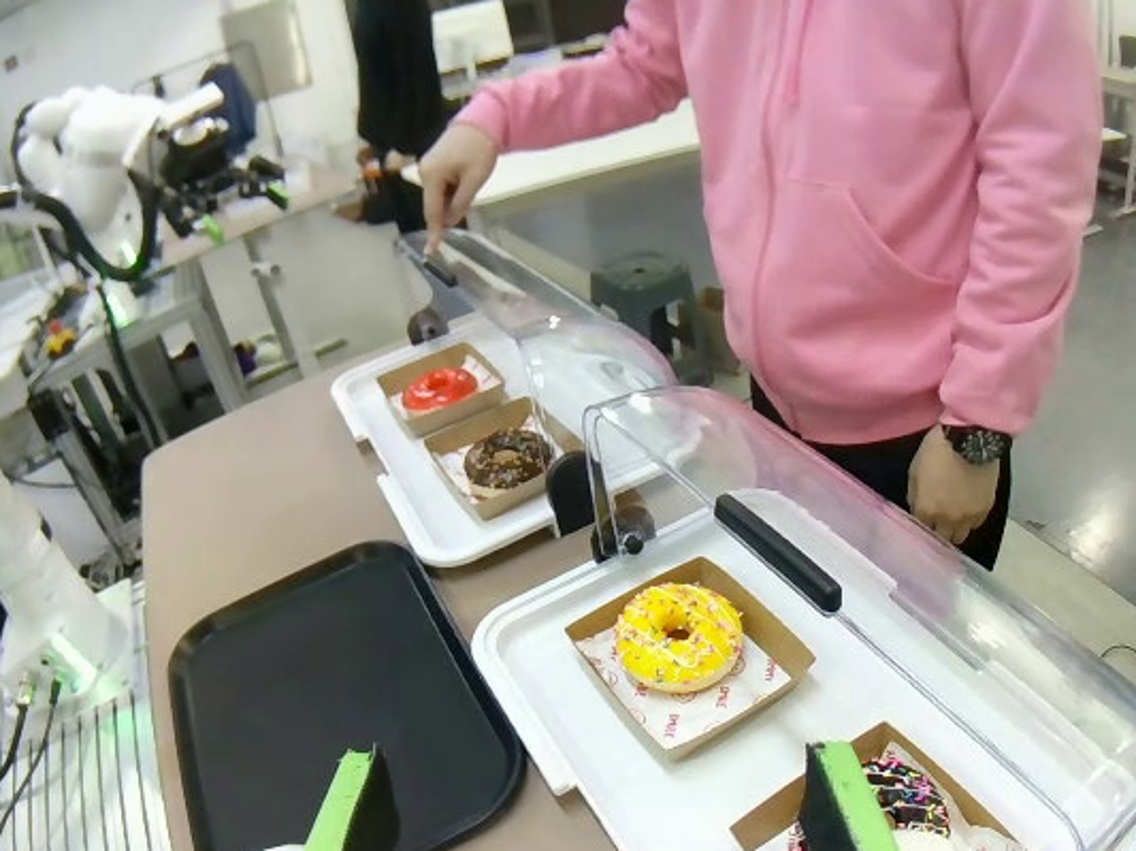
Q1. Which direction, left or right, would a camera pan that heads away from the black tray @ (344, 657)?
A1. Right

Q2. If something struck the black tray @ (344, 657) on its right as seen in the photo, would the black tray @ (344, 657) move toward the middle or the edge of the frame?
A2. The edge

